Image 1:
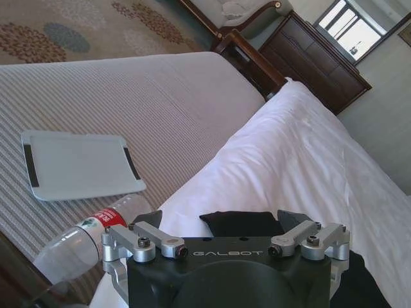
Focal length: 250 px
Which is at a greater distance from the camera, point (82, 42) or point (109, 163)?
point (82, 42)

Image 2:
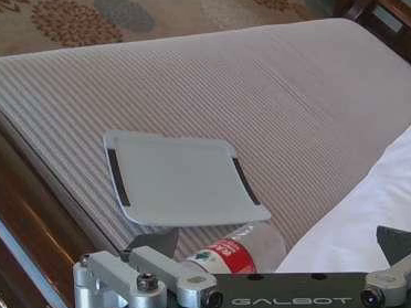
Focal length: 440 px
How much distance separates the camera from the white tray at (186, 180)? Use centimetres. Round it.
55 cm

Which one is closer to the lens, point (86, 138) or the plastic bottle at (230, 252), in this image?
the plastic bottle at (230, 252)

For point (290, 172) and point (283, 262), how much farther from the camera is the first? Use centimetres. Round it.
22 cm

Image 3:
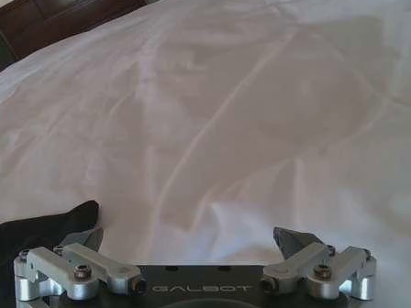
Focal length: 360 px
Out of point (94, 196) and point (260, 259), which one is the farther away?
point (94, 196)

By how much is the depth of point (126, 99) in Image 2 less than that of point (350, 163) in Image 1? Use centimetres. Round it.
36 cm

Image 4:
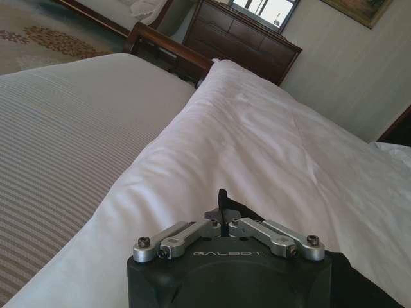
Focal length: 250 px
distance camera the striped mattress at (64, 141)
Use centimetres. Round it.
55 cm

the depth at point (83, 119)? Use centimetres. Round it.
64 cm

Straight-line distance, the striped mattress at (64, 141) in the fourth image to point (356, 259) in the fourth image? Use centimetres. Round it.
58 cm

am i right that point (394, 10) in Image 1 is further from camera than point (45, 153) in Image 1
yes

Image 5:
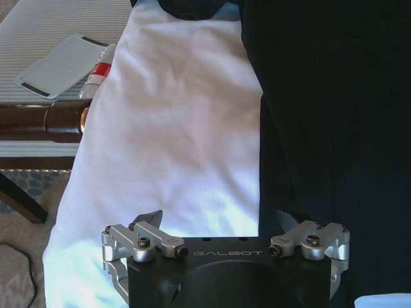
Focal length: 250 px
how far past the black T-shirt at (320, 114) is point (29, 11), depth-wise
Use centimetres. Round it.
46 cm

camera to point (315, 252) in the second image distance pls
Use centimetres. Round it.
43 cm

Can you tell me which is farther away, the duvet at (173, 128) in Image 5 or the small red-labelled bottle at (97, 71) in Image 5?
the small red-labelled bottle

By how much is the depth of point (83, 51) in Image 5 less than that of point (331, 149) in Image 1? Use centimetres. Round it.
37 cm

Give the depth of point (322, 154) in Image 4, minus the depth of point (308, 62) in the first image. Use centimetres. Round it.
-202 cm

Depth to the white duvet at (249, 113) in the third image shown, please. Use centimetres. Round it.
39 cm

